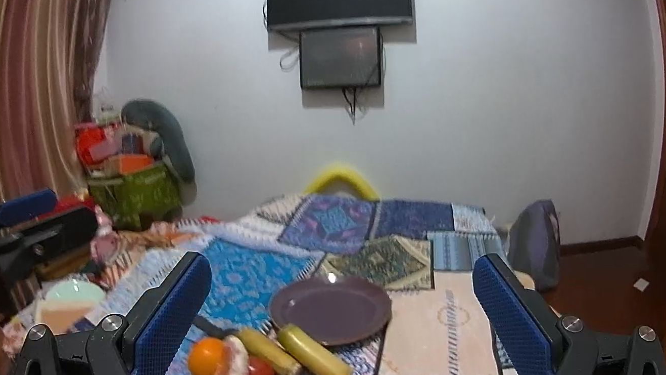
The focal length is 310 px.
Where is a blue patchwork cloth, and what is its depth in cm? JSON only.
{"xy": [334, 224], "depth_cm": 80.6}
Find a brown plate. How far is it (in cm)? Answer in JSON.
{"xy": [342, 311], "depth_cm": 47.4}
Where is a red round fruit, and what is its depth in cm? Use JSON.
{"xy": [261, 373], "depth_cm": 31.2}
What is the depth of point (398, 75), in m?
1.471
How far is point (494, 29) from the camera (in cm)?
132.9
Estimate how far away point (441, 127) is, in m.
1.495
